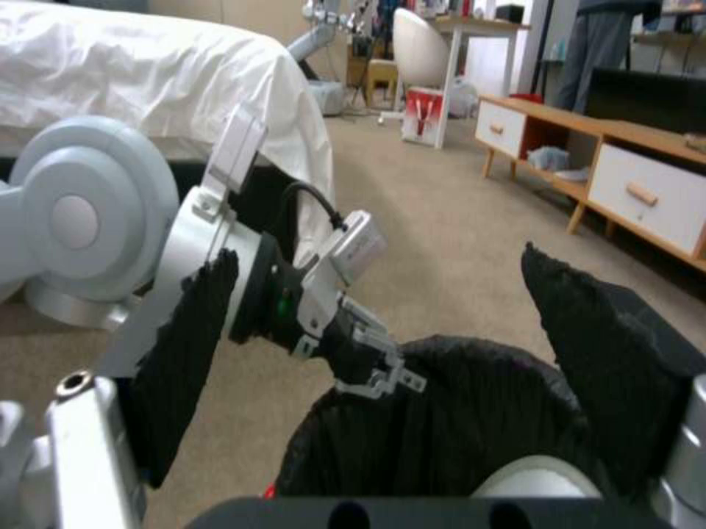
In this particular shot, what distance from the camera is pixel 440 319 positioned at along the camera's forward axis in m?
1.051

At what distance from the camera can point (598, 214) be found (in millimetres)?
1889

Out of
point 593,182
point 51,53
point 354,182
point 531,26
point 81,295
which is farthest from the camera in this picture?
point 531,26

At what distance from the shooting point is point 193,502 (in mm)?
588

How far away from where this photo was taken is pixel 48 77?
0.697 m

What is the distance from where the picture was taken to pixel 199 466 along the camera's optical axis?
2.092 ft

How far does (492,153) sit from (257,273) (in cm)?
224.4

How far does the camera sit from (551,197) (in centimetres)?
207.2

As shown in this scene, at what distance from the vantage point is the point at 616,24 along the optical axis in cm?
217.0

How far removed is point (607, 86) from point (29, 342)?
92.74 inches

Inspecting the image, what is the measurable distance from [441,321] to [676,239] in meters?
0.850

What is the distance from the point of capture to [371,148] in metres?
2.571

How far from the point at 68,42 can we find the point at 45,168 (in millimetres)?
687

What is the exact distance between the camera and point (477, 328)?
3.398 ft

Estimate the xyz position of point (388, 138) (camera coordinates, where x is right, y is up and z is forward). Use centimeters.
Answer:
(27.3, 75.4, 287.9)

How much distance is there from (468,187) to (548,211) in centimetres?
42.6

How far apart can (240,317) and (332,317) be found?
0.217 feet

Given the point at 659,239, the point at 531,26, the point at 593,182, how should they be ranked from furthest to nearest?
the point at 531,26, the point at 593,182, the point at 659,239

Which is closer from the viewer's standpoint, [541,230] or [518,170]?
[541,230]

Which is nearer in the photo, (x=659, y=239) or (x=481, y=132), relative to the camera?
(x=659, y=239)

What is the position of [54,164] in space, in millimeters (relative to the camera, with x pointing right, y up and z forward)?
(-177, 43, 209)

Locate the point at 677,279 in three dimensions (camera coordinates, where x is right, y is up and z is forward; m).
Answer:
(1.251, -0.049, 1.379)

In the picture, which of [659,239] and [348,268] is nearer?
[348,268]
